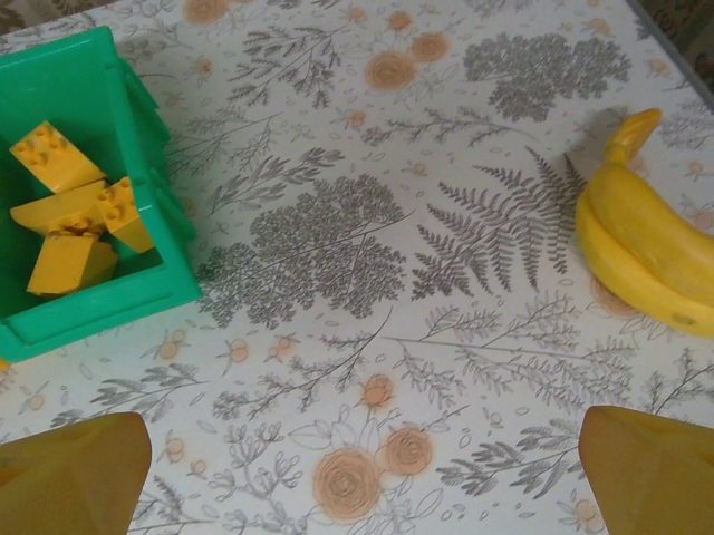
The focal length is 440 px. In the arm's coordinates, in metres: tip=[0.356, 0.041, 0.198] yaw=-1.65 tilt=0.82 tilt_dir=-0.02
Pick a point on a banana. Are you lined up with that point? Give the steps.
Banana: at (642, 251)
Spot straight below the gripper: (383, 436)
Error right in the image ≈ 0.152 m
Error up in the image ≈ 0.095 m
Image right, in the arm's axes = (cos(yaw), sin(yaw)) = (cos(-1.65), sin(-1.65)) = (-0.079, -0.997)
Image up, in the arm's axes = (-sin(yaw), cos(yaw)) = (0.997, -0.079)
Move = error right × image right + error up × image up = 0.152 × (-0.079, -0.997) + 0.095 × (0.997, -0.079) = (0.083, -0.159) m
Goal = tip + move = (0.356, 0.041) + (0.083, -0.159) = (0.439, -0.118) m
Distance to move = √(0.083² + (-0.159)²) = 0.179 m
Lined up (within 0.02 m)? 0.179 ≥ 0.02, so no
